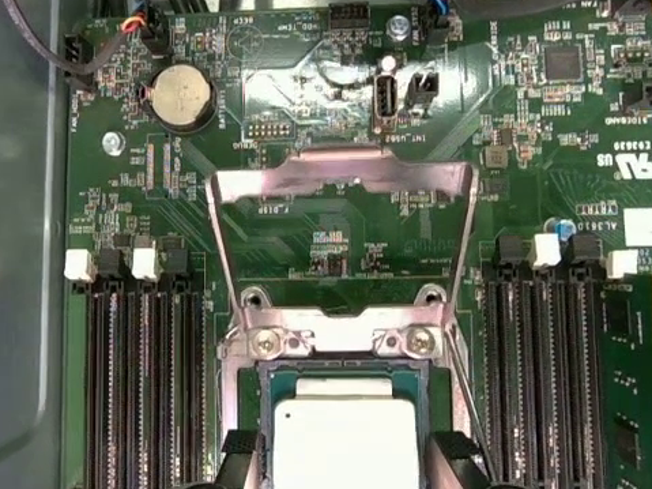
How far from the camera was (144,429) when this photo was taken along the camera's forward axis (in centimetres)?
16.8

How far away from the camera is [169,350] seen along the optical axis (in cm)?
16.9

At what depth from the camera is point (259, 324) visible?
6.54 inches

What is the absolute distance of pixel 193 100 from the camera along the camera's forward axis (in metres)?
0.169

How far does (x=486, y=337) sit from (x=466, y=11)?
3.88 inches

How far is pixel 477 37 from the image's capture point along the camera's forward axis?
0.569 feet

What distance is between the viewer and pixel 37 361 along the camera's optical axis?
0.163 metres

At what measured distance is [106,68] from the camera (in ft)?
0.578

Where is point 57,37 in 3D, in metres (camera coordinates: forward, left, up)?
(0.169, 0.088, 0.068)

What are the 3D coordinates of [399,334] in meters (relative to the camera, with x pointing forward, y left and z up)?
(0.164, -0.022, -0.027)

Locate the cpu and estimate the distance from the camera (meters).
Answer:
(339, 473), 0.160 meters

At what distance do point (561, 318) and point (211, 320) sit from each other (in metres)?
0.107

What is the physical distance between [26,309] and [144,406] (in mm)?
46

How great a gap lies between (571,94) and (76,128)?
0.531ft

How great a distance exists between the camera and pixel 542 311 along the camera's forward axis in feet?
0.543
